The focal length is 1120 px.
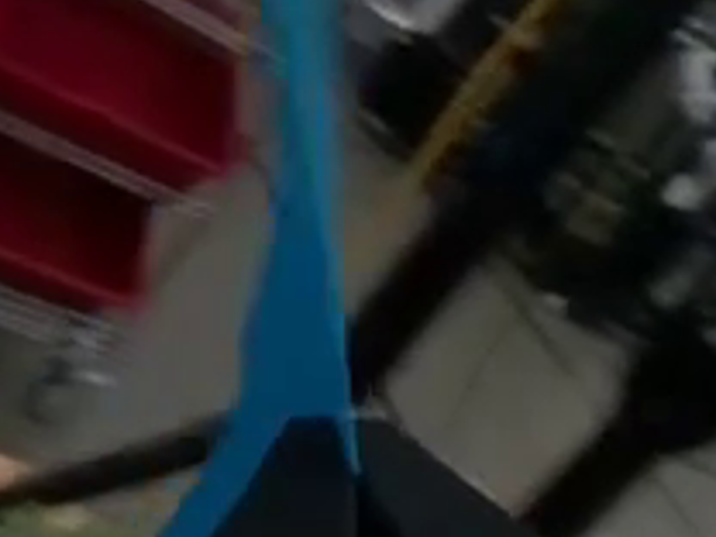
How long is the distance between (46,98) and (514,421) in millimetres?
2548

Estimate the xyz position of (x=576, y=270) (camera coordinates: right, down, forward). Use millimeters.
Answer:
(1007, 9, 5373)

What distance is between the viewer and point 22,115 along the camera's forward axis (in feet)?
6.468

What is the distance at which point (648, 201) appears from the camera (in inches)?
204.10

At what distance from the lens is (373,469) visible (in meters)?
0.090

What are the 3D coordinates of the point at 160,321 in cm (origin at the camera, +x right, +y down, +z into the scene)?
(-55.9, 14.9, 307.7)

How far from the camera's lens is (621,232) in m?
5.320

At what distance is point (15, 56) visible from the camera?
1934 millimetres

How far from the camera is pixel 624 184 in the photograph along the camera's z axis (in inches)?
212.24

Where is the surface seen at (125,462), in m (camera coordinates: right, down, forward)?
(-0.146, 0.121, 0.685)

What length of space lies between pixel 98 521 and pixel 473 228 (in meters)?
0.286

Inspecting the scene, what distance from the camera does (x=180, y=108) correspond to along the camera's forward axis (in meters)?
2.185

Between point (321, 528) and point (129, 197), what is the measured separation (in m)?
2.287

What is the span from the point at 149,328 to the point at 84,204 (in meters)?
0.761

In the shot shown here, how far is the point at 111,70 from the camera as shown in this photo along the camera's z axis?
2.103 m

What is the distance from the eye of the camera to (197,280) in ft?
11.438
